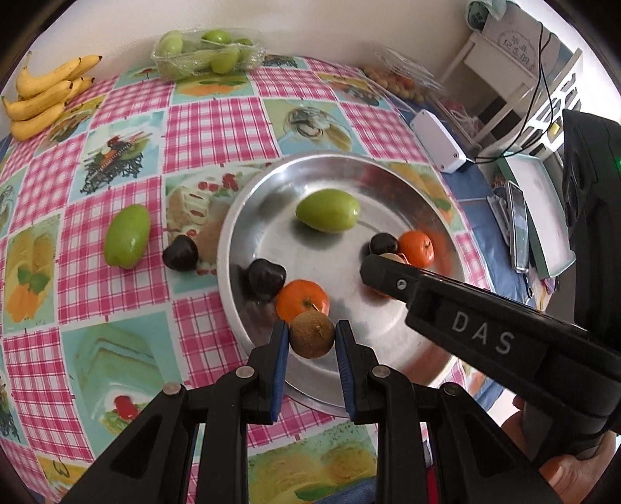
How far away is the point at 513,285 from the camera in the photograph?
29.9 cm

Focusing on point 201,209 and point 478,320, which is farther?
point 201,209

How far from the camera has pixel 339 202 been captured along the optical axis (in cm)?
19.1

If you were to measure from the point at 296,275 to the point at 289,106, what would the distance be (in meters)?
0.24

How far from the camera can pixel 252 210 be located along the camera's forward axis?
0.587ft

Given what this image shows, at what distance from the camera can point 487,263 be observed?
0.939 ft

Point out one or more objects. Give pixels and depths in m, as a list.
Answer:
- tabletop (217,128): 0.225 m
- cherry (179,252): 0.153 m

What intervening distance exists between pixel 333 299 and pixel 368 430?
0.12 metres

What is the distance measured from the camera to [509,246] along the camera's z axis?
323 millimetres

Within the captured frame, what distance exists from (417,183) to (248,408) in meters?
0.32

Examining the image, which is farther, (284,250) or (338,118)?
(338,118)

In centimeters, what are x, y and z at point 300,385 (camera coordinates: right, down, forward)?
(-0.6, 7.7, 14.1)

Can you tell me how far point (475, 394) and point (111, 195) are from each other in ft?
1.51

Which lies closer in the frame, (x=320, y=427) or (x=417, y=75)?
(x=320, y=427)

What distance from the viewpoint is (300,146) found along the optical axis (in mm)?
248

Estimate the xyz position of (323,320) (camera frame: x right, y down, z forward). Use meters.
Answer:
(0.007, 0.027, 0.116)

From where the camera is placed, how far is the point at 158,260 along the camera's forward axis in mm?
166

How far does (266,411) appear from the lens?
0.204 ft
